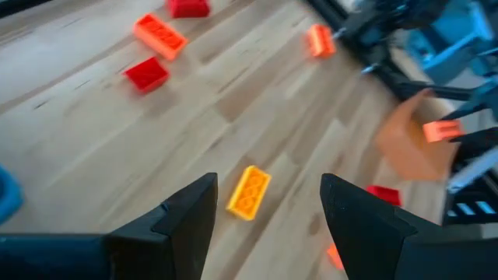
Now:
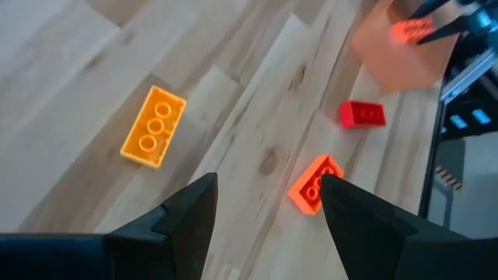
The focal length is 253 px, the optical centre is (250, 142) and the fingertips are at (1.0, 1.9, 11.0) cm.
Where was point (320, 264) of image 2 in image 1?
out of view
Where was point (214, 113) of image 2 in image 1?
[281, 185]
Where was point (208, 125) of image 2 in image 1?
[276, 193]
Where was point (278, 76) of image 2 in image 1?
[323, 162]
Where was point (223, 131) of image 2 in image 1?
[287, 198]
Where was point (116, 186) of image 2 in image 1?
[220, 231]
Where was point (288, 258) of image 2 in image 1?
out of view
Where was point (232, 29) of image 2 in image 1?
[296, 126]
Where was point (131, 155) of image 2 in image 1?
[237, 210]
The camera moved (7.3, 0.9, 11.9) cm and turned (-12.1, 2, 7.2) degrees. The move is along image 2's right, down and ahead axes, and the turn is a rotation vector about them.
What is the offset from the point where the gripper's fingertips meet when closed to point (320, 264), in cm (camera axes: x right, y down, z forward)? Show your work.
In image 1: out of view, so can't triangulate
Depth by eye ≈ 28.3 cm
Right of the camera ≈ 7.9 cm
Down from the camera ≈ 13.9 cm
Offset = (right, down, depth) − fingertips = (7.9, 13.9, 28.3) − (1.0, 1.9, 11.0) = (6.9, 12.0, 17.3) cm
Between the fingers? no
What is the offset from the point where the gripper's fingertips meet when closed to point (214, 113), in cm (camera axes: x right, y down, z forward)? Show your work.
In image 1: (281, 185)
Lens distortion: small
Without the rotation = (281, 185) rotated by (12.1, -2, -7.2) degrees = (273, 128)
Shift in x = 273 − 214 = 59 px
Pixels from centre = 273 − 250 = 23 px
Depth = (focal length × move right − pixels from centre × move ahead) / shift = (253 × 7.3 − 23 × 11.9) / 59 = (1846.9 − 273.7) / 59 = 1573.2 / 59 = 26.7 cm
Right of the camera = (x − centre x) × depth / focal length = (214 − 250) × 26.7 / 253 = -3.8 cm
Down from the camera = (y − centre y) × depth / focal length = (113 − 142) × 26.7 / 253 = -3.1 cm
Offset = (right, down, depth) − fingertips = (-3.8, -3.1, 26.7) − (1.0, 1.9, 11.0) = (-4.8, -5.0, 15.7) cm
Between the fingers? no
